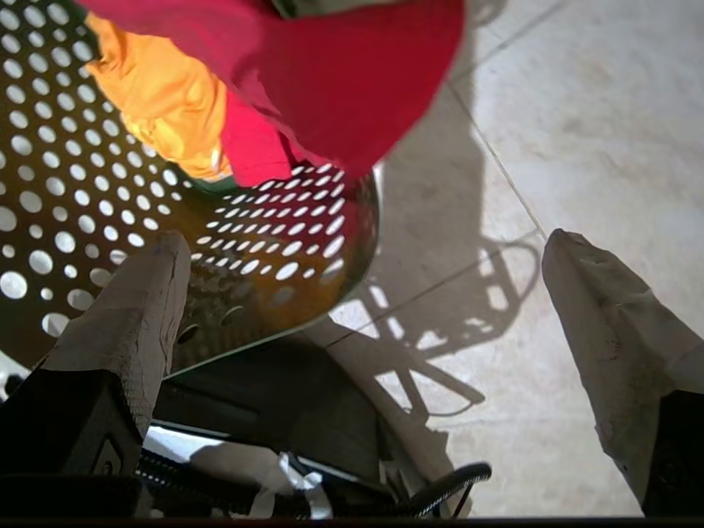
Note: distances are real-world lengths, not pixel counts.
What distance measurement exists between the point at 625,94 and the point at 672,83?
4.0 cm

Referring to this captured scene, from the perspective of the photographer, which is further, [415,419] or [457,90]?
[415,419]

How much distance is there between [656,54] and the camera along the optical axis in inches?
17.60

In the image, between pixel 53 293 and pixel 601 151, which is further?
pixel 601 151

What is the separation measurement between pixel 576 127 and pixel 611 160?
0.052 meters

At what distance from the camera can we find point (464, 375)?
64.0 centimetres

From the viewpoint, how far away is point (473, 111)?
494 mm

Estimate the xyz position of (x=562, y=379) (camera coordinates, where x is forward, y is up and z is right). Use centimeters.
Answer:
(62.2, -15.0, 27.1)

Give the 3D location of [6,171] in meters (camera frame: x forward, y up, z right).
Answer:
(0.335, 0.069, -0.258)

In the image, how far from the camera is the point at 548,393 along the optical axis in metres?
0.632

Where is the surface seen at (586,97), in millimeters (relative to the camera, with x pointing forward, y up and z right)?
(470, 163, 228)

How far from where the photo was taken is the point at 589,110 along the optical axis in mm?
474

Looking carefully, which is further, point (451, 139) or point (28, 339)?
point (451, 139)

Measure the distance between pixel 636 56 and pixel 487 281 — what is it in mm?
269

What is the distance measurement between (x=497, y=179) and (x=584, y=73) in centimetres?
12.6

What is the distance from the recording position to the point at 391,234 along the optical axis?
573 millimetres

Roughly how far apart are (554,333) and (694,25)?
347mm

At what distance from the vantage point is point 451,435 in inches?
27.22

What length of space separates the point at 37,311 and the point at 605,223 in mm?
540

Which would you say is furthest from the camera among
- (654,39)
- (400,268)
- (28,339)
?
(400,268)

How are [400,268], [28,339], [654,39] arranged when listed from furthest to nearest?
1. [400,268]
2. [654,39]
3. [28,339]

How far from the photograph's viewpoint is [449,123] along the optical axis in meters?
0.506

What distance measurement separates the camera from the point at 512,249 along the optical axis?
0.551 metres
